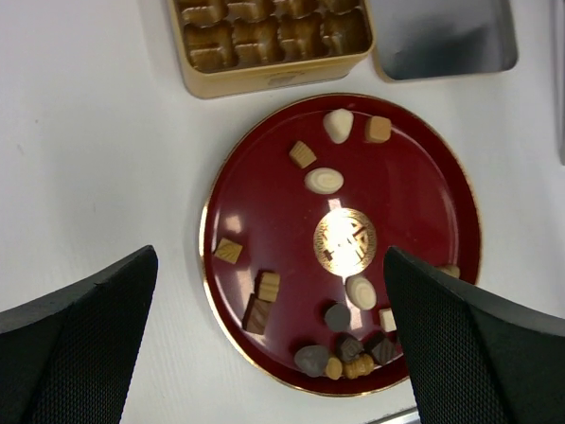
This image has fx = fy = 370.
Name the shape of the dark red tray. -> Round, like a circle.
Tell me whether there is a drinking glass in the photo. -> No, there is no drinking glass in the photo.
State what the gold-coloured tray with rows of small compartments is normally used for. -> It is normally used to hold small pieces, such as chocolates, in separate compartments.
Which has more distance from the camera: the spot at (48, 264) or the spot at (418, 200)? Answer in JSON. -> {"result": "spot at (418, 200)"}
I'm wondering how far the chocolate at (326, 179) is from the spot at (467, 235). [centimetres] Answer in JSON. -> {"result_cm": 17.9}
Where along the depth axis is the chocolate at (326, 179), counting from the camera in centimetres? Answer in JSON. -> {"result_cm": 37.4}
